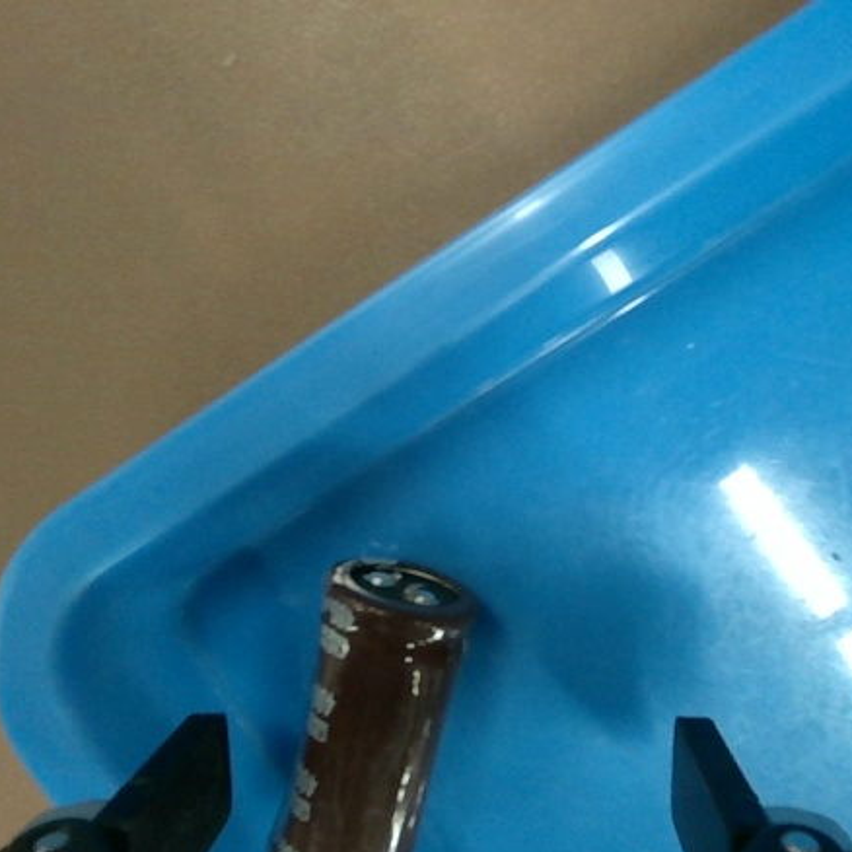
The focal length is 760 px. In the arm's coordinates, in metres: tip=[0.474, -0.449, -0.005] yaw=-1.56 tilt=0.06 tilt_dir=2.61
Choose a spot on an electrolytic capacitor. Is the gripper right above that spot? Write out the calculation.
Electrolytic capacitor: at (370, 759)
Spot straight below the gripper: (451, 759)
Gap right in the image ≈ -0.012 m
Gap up in the image ≈ 0.015 m
Image right, in the arm's axes = (cos(yaw), sin(yaw)) = (cos(-1.56), sin(-1.56)) = (0.011, -1.000)
Image up, in the arm's axes = (-sin(yaw), cos(yaw)) = (1.000, 0.011)
Move = gap right × image right + gap up × image up = -0.012 × (0.011, -1.000) + 0.015 × (1.000, 0.011) = (0.015, 0.012) m
New position = tip + move = (0.474, -0.449) + (0.015, 0.012) = (0.489, -0.437) m
Length of the move = √(0.015² + 0.012²) = 0.019 m
Lined up (within 0.02 m)? 0.019 < 0.02, so yes
